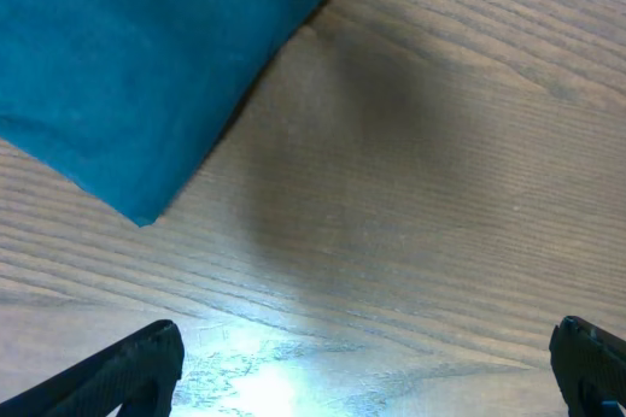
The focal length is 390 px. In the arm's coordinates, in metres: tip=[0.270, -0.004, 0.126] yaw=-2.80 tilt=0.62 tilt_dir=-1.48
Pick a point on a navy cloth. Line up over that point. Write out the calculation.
Navy cloth: pixel (122, 62)
Where the gripper would land: (324, 291)
Error right in the image ≈ -0.094 m
Error up in the image ≈ 0.101 m
Image right, in the arm's axes = (cos(yaw), sin(yaw)) = (cos(-2.80), sin(-2.80)) = (-0.942, -0.335)
Image up, in the arm's axes = (-sin(yaw), cos(yaw)) = (0.335, -0.942)
Move = error right · image right + error up · image up = -0.094 · (-0.942, -0.335) + 0.101 · (0.335, -0.942) = (0.122, -0.064) m
Target = tip + move = (0.270, -0.004) + (0.122, -0.064) = (0.392, -0.068) m
Distance to move = √(0.122² + (-0.064)²) = 0.138 m
Lined up before moving (within 0.02 m)? 0.138 ≥ 0.02, so no
